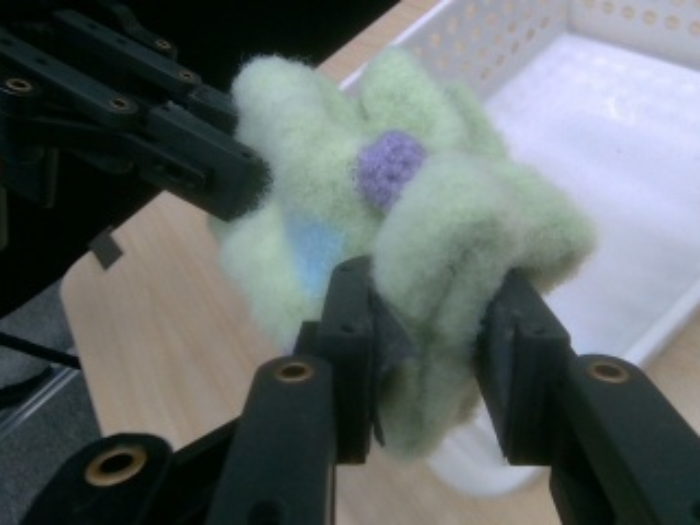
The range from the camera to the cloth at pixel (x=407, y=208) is 0.081 m.
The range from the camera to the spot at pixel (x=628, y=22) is 0.302 m.
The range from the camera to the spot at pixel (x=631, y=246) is 0.242 m.
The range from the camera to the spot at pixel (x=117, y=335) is 0.359 m.
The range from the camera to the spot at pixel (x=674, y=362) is 0.207 m.
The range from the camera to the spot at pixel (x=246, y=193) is 0.141 m.
